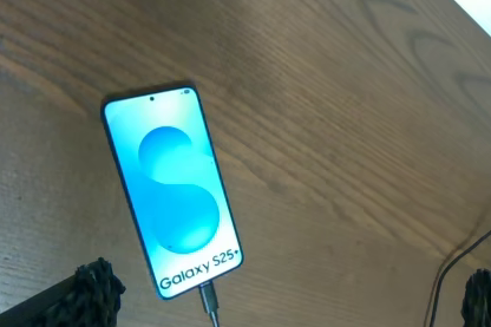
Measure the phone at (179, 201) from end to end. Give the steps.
Real size ~ 15.8 cm
Opposite edges: (145, 91), (204, 281)
Apparent size = sqrt((204 - 145)**2 + (281 - 91)**2) = 199 px
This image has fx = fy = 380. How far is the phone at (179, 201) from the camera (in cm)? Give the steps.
Depth = focal length * real size / apparent size = 380 * 15.8 / 199 = 30.2 cm
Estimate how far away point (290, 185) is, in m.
0.372
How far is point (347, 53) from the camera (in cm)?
42.5
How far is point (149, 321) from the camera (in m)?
0.293
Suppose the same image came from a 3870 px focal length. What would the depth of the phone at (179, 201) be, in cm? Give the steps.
Depth = focal length * real size / apparent size = 3870 * 15.8 / 199 = 307.3 cm
